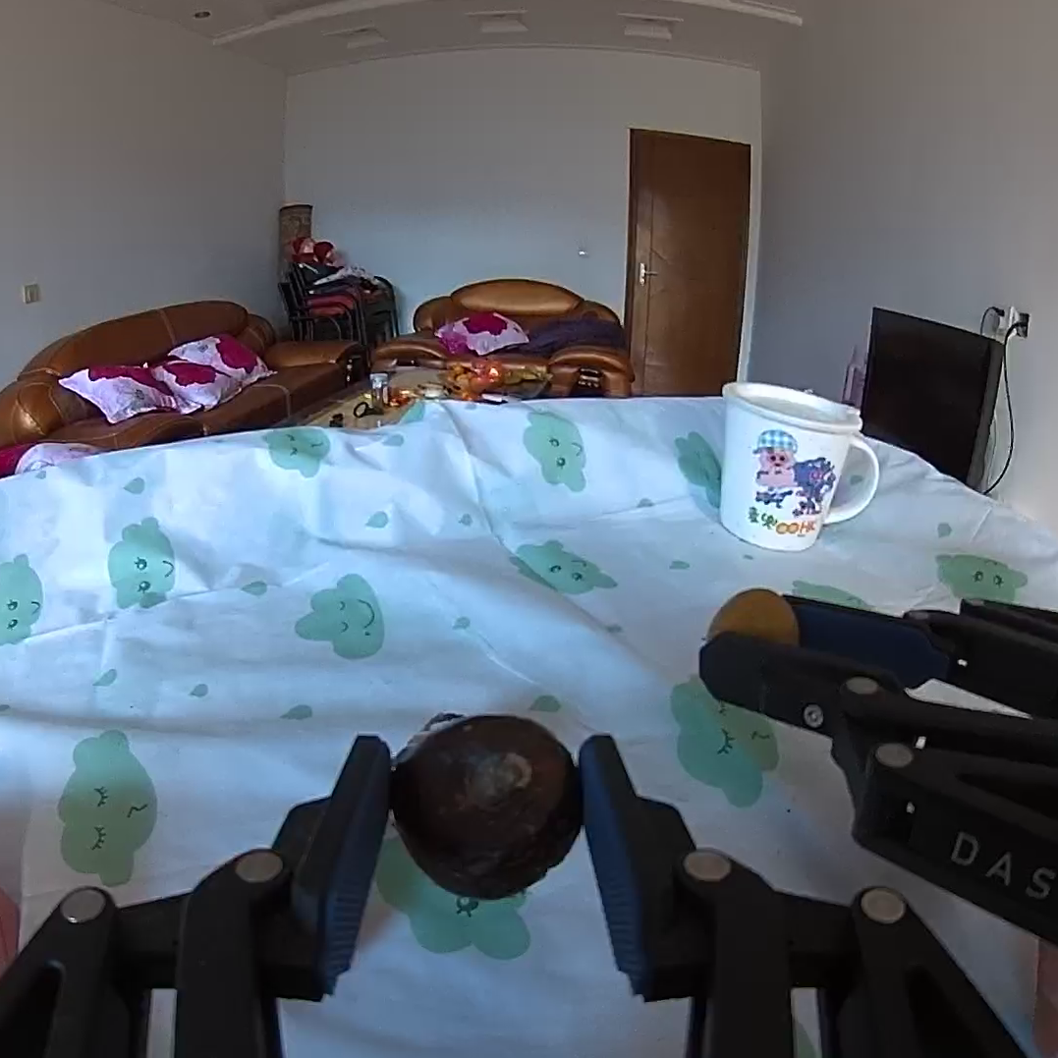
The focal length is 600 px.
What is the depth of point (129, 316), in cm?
239.4
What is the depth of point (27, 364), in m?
1.974
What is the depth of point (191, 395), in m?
2.271
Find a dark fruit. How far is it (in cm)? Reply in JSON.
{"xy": [486, 796], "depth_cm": 10.8}
